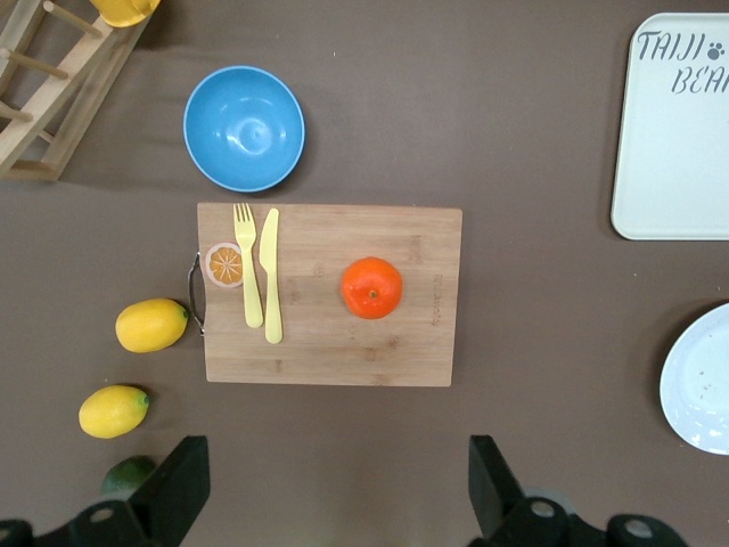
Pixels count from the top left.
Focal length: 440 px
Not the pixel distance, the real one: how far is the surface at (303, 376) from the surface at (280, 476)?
7 in.

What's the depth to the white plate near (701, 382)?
24 in.

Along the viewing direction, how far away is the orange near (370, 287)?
20 in.

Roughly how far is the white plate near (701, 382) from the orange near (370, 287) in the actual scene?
19 in.

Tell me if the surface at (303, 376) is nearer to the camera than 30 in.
Yes.

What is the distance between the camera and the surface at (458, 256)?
22 in.

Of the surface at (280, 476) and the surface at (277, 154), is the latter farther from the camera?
No.

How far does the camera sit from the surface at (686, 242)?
23 in.

